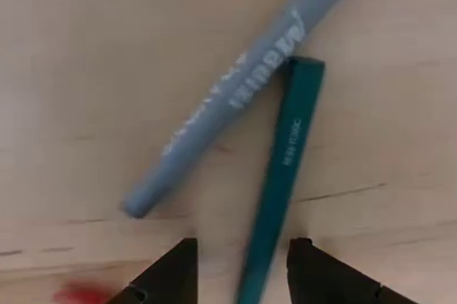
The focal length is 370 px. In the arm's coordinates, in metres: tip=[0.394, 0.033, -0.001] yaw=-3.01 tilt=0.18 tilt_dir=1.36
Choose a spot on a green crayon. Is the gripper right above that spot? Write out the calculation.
Green crayon: pixel (278, 189)
Spot straight below the gripper: (247, 253)
Error right in the picture ≈ 0.007 m
Error up in the picture ≈ 0.022 m
Picture right, in the arm's axes = (cos(yaw), sin(yaw)) = (cos(-3.01), sin(-3.01)) = (-0.991, -0.131)
Picture up, in the arm's axes = (-sin(yaw), cos(yaw)) = (0.131, -0.991)
Move = error right × picture right + error up × picture up = 0.007 × (-0.991, -0.131) + 0.022 × (0.131, -0.991) = (-0.004, -0.023) m
Target = tip + move = (0.394, 0.033) + (-0.004, -0.023) = (0.390, 0.010) m
Distance to move = √((-0.004)² + (-0.023)²) = 0.023 m
Lined up (within 0.02 m)? 0.023 ≥ 0.02, so no
